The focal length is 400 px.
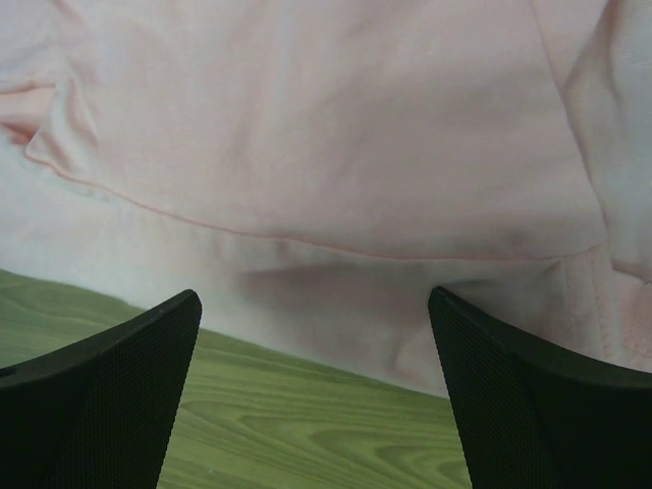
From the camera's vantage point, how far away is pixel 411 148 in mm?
133

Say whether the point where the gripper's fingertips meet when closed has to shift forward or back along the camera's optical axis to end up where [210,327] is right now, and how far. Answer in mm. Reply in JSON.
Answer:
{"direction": "forward", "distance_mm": 38}

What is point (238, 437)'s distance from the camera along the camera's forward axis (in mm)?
228

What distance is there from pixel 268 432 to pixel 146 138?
16.4cm

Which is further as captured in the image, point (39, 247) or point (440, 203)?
point (39, 247)

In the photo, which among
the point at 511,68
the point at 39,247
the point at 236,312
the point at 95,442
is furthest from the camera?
the point at 39,247

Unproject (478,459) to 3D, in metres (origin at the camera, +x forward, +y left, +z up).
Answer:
(0.104, -0.039, -0.056)

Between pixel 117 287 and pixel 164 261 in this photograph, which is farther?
pixel 117 287

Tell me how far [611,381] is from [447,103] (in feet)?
0.301

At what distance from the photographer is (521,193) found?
4.81 inches

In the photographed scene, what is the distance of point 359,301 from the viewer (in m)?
0.152

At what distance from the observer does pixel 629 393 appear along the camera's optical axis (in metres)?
0.051

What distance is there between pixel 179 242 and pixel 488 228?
12.7 cm

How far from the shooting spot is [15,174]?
0.246m

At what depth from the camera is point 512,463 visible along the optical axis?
8.4 cm

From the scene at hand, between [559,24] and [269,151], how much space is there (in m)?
0.102

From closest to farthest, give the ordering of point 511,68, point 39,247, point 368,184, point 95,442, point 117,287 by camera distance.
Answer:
point 95,442 < point 511,68 < point 368,184 < point 117,287 < point 39,247

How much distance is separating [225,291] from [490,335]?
0.371 ft

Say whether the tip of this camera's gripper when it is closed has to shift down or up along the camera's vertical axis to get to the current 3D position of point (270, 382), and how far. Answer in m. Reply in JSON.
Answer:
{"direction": "down", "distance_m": 0.050}

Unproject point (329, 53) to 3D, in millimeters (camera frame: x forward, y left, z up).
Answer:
(137, 0, 66)

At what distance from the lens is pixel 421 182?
0.133 m

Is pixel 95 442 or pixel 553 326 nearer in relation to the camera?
pixel 95 442

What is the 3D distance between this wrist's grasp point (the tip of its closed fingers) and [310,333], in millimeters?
23

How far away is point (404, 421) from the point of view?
0.575 feet

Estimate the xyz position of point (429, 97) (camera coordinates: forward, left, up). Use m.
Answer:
(0.127, -0.032, 0.048)

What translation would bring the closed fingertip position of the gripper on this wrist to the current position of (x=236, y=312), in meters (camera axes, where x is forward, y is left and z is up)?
(0.026, 0.034, -0.009)
